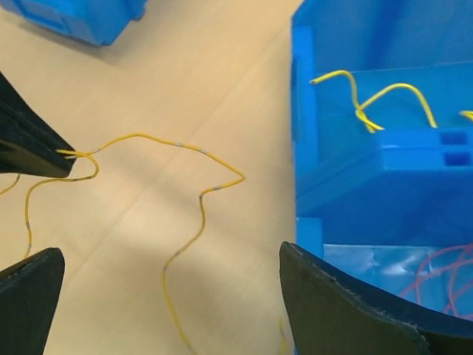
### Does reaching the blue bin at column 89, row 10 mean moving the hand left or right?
Easy: left.

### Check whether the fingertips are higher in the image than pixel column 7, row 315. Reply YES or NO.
YES.

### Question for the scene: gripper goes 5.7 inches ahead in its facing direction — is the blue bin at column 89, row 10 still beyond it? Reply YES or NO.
YES

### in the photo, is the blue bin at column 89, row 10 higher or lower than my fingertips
In the photo, the blue bin at column 89, row 10 appears higher than the fingertips.

